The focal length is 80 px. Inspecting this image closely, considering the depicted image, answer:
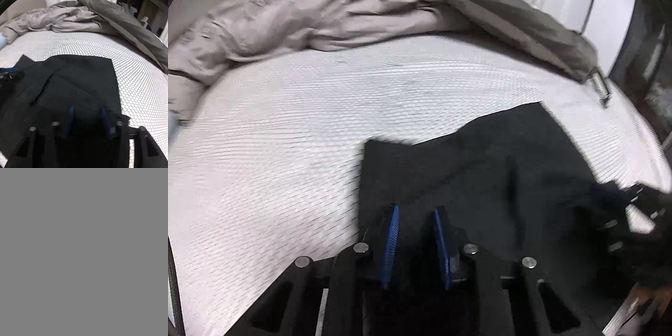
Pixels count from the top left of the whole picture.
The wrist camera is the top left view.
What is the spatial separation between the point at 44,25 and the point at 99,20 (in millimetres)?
397

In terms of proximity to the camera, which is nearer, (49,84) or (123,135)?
(123,135)

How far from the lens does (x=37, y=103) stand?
0.429ft

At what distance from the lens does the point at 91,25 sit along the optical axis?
0.401 metres

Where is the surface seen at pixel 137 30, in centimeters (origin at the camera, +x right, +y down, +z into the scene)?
(25.7, -26.6, 25.6)

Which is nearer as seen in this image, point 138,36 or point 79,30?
point 138,36

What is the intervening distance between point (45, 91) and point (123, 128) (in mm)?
148

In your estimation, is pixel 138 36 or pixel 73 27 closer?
pixel 138 36

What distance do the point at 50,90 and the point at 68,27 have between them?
451 millimetres

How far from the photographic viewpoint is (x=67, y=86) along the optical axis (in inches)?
6.41

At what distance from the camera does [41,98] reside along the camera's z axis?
13.9cm

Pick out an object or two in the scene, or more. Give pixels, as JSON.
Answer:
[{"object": "mattress", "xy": [141, 84]}, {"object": "bedding", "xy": [60, 19]}, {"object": "pants", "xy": [77, 80]}]

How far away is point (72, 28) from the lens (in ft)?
1.343

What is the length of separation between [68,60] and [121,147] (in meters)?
0.219

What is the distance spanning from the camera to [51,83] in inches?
6.41

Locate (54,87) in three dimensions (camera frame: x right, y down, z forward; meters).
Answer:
(-0.061, 0.007, 0.157)

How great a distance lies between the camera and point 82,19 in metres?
0.378

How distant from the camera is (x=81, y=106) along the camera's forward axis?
0.136m
